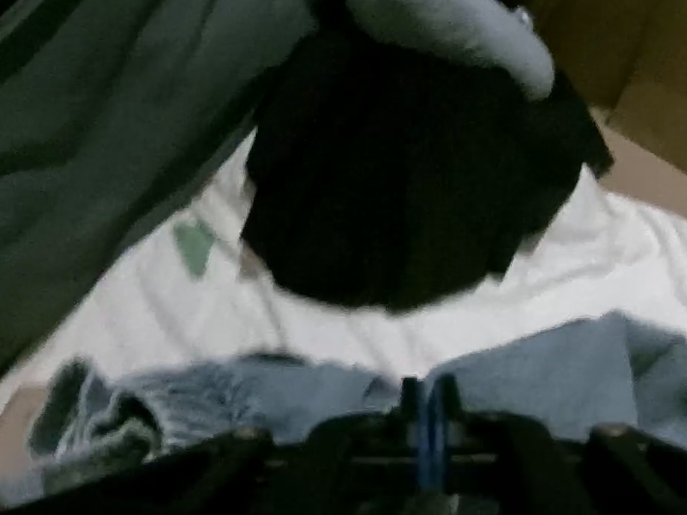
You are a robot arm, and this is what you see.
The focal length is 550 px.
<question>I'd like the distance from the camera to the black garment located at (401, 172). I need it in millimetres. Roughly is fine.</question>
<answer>roughly 415 mm</answer>
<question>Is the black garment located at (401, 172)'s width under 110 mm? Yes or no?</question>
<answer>no</answer>
